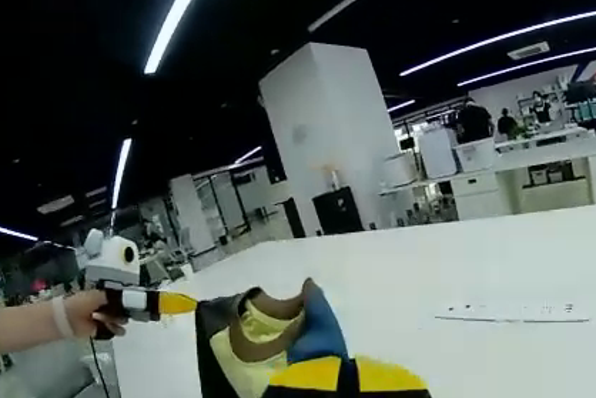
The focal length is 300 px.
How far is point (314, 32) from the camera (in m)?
2.84
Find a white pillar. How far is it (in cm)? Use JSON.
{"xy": [334, 136], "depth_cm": 300.1}
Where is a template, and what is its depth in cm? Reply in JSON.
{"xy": [512, 311], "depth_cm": 44.5}
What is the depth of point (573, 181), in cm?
341.4
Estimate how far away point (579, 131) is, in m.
3.19
